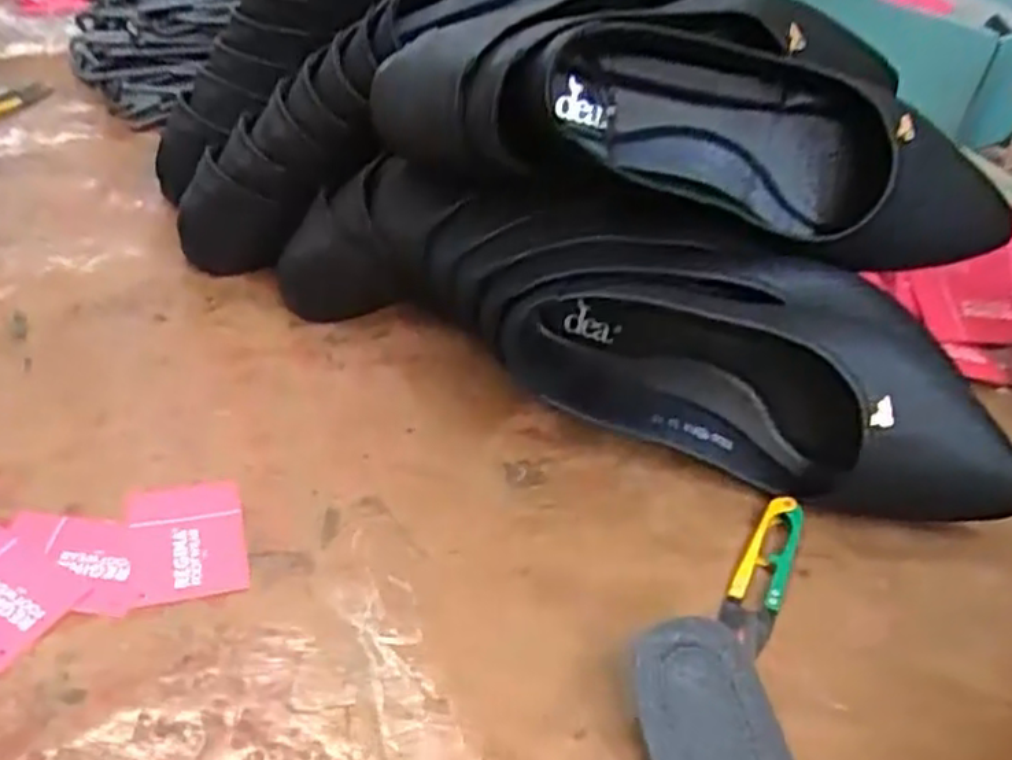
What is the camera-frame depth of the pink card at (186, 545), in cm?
44.5
